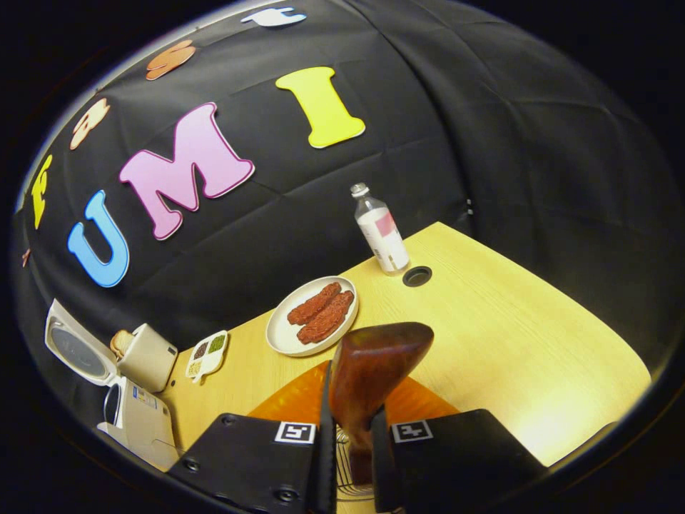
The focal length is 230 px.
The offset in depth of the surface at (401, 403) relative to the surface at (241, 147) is -15.7 in.
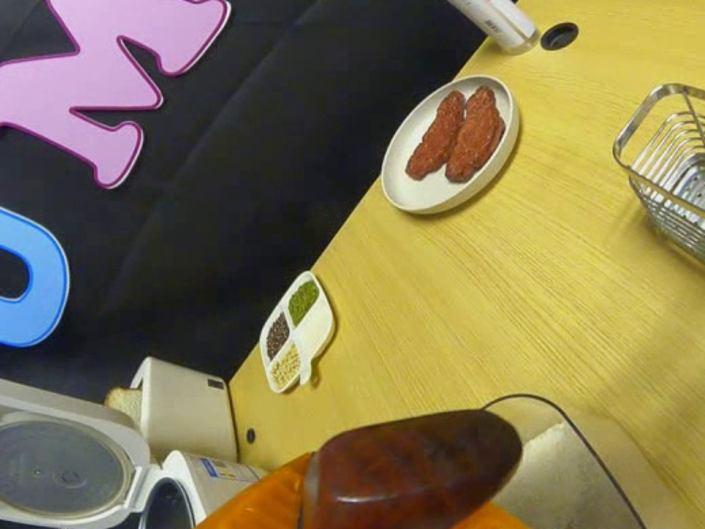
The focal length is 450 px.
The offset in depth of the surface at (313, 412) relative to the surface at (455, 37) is -5.2 in.
